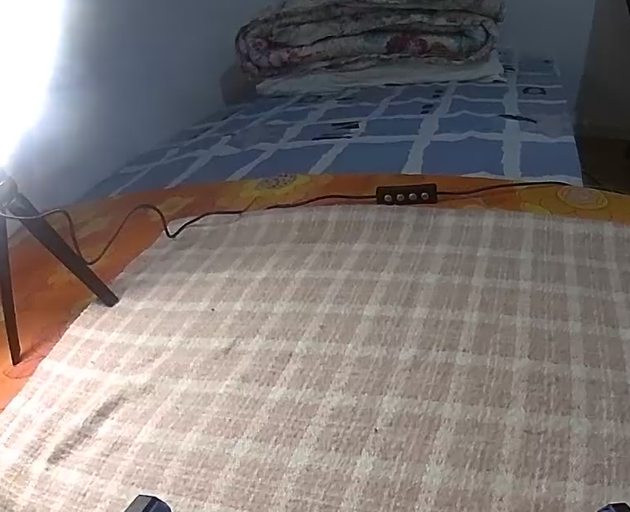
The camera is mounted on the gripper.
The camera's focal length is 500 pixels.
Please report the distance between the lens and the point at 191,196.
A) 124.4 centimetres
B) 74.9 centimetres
B
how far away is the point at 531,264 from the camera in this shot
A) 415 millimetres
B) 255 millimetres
A
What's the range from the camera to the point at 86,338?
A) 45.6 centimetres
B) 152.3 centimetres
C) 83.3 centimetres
A
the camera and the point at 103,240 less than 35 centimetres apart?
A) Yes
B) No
B
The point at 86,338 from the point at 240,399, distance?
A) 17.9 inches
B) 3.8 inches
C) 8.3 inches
C
